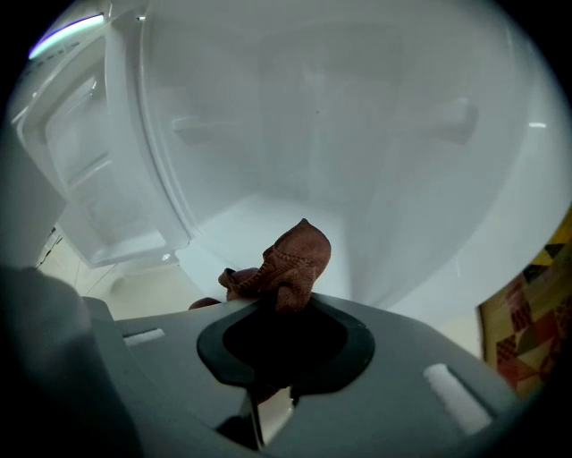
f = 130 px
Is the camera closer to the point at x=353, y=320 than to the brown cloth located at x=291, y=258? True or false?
True.
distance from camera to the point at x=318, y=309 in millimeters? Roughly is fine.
73 mm.
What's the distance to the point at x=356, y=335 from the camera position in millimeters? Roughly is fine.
48 mm.
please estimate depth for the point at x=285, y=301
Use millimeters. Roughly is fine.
84 mm.
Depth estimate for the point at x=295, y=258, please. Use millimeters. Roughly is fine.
91 mm.
